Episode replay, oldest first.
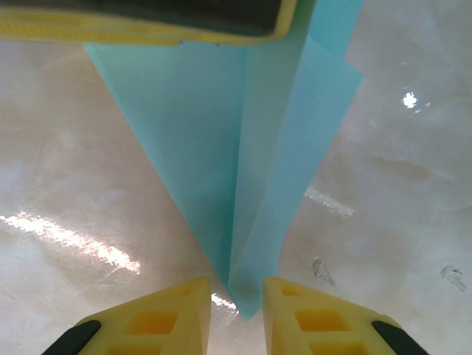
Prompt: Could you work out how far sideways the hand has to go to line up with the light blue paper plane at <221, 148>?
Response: Left by 0.5 cm

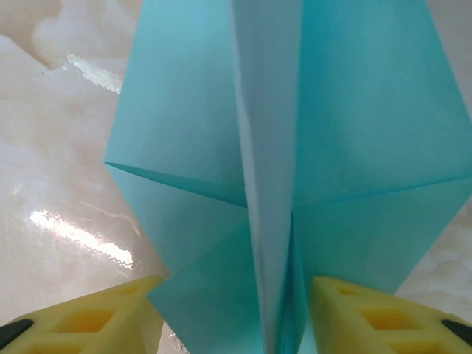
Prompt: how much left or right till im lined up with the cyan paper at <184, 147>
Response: Left by 1.6 cm

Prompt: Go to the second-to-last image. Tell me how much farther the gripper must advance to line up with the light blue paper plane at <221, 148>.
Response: 2.1 cm

